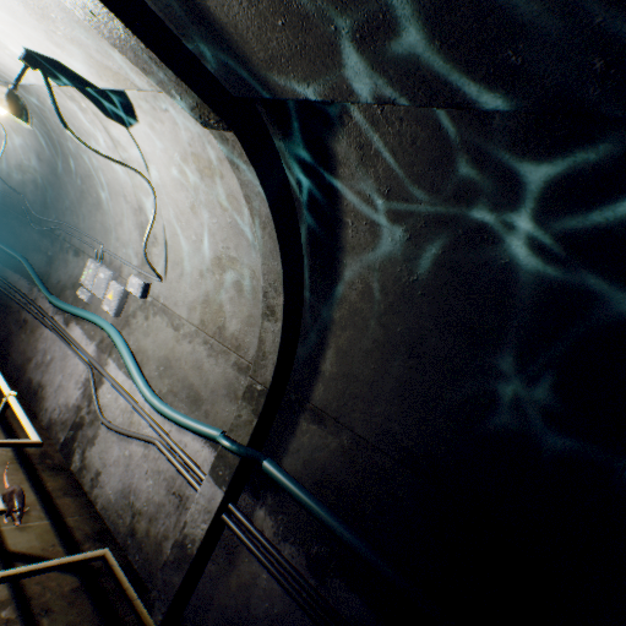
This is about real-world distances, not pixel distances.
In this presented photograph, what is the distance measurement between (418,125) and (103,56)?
2.09m

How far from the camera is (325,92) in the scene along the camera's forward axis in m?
1.62

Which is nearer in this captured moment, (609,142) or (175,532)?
(609,142)

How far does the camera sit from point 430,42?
110 centimetres

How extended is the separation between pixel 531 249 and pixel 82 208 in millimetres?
6249

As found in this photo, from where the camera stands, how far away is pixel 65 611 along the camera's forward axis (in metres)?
3.26

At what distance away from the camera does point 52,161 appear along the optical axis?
6044 mm

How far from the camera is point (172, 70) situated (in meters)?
1.80

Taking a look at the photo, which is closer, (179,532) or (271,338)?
(271,338)

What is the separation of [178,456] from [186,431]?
9.6 inches

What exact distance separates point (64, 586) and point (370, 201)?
12.9ft

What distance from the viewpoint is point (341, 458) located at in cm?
310

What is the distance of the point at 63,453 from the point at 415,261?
16.6 feet

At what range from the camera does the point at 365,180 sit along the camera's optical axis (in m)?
2.15

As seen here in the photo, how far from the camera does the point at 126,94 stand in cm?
316

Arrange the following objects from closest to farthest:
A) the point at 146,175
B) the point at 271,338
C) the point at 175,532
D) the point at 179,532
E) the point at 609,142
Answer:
1. the point at 609,142
2. the point at 271,338
3. the point at 179,532
4. the point at 175,532
5. the point at 146,175

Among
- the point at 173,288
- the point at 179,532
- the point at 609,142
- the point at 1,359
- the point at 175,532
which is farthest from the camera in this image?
the point at 1,359

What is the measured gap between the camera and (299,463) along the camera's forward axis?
331 cm

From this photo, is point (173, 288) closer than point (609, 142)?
No

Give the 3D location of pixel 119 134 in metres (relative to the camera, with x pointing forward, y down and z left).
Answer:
(3.97, -1.84, 1.97)

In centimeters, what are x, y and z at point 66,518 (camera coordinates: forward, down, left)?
(415, 204, 245)

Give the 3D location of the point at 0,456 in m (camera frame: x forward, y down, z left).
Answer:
(4.55, 1.56, 3.43)

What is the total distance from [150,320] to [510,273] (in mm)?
4168
